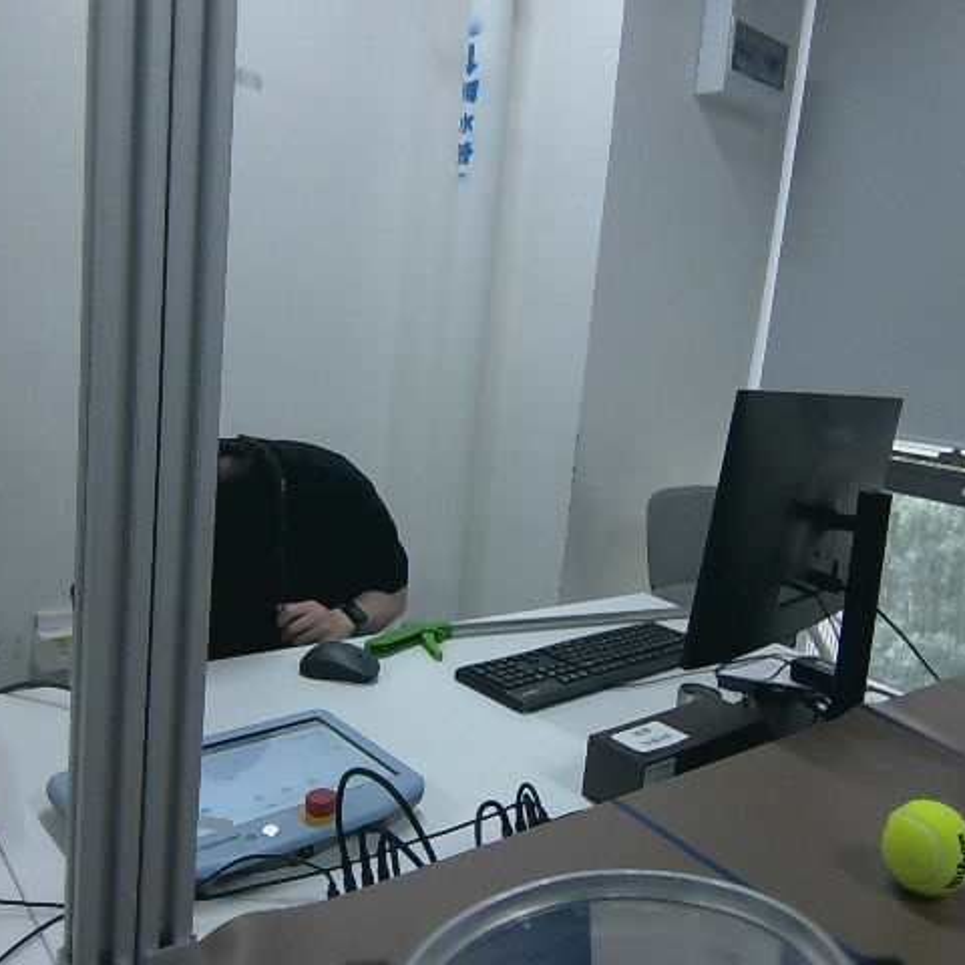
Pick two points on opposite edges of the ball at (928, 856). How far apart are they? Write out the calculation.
True size ≈ 6.7 cm
Opposite edges: (928, 801), (928, 895)
Size in pixels = 895 - 801 = 94 px
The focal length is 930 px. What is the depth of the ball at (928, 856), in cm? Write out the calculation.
Depth = focal length × true size / size in pixels = 930 × 6.7 / 94 = 66.3 cm
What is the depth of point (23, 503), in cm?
218.1
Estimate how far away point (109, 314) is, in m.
0.452
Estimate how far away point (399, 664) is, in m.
1.317
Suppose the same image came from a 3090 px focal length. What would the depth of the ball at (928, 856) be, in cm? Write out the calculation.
Depth = focal length × true size / size in pixels = 3090 × 6.7 / 94 = 220.2 cm
